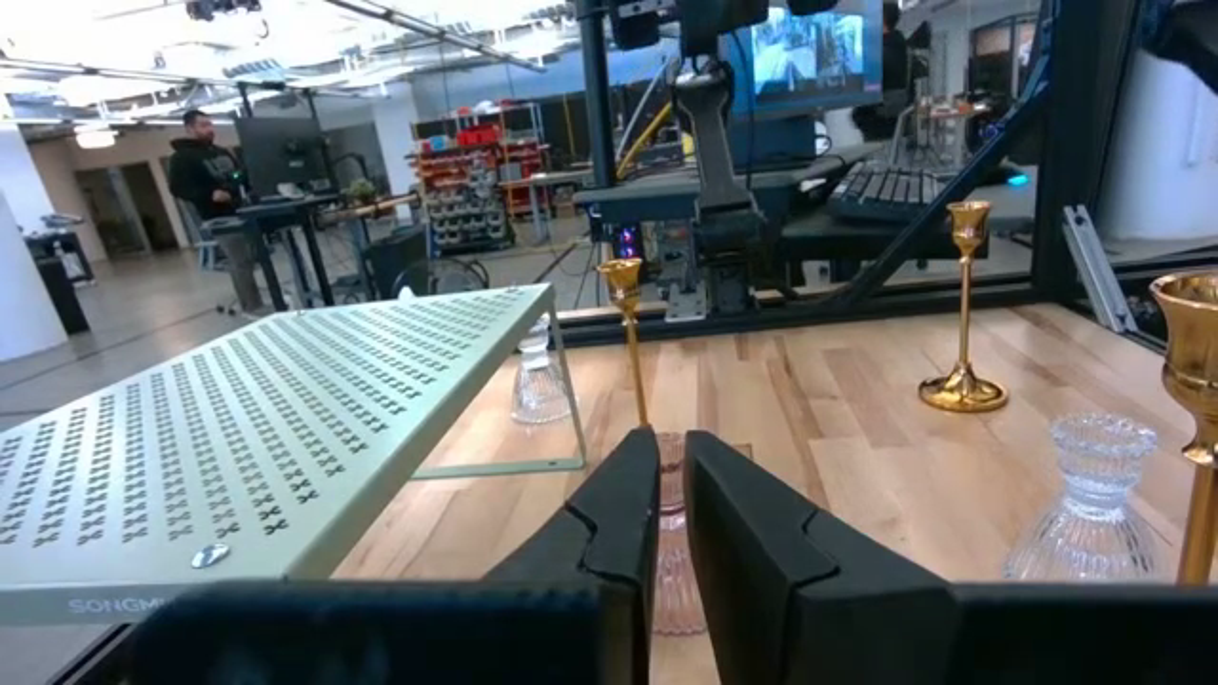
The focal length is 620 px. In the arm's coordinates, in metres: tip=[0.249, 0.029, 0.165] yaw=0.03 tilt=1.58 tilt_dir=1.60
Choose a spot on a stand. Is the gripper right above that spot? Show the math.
Stand: at (250, 429)
Going straight down, the gripper lands at: (695, 640)
Error right in the picture ≈ -0.161 m
Error up in the picture ≈ 0.122 m
Picture right, in the arm's axes = (cos(yaw), sin(yaw)) = (cos(0.03), sin(0.03)) = (1.000, 0.030)
Picture up, in the arm's axes = (-sin(yaw), cos(yaw)) = (-0.030, 1.000)
Move = error right · picture right + error up · picture up = -0.161 · (1.000, 0.030) + 0.122 · (-0.030, 1.000) = (-0.165, 0.117) m
Goal = tip + move = (0.249, 0.029) + (-0.165, 0.117) = (0.084, 0.146) m
Length of the move = √((-0.165)² + 0.117²) = 0.202 m
Lined up (within 0.02 m)? 0.202 ≥ 0.02, so no
